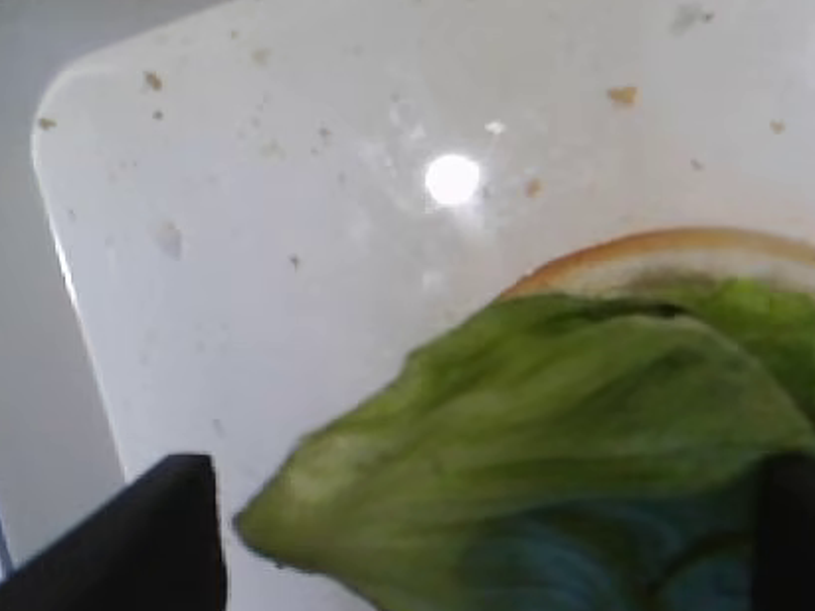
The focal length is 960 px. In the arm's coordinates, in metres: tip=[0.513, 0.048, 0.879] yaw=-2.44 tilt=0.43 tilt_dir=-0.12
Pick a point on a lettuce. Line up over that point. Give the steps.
Lettuce: pixel (535, 501)
Spot straight below the gripper: (488, 529)
Error right in the image ~ 0.007 m
Error up in the image ~ 0.006 m
Image right, in the arm's axes = (cos(yaw), sin(yaw)) = (cos(-2.44), sin(-2.44)) = (-0.764, -0.645)
Image up, in the arm's axes = (-sin(yaw), cos(yaw)) = (0.645, -0.764)
Move = error right * image right + error up * image up = 0.007 * (-0.764, -0.645) + 0.006 * (0.645, -0.764) = (-0.001, -0.009) m
New position = tip + move = (0.513, 0.048) + (-0.001, -0.009) = (0.512, 0.039) m
Length of the move = sqrt((-0.001)**2 + (-0.009)**2) = 0.009 m
Already lined up (within 0.02 m)? 0.009 < 0.02, so yes
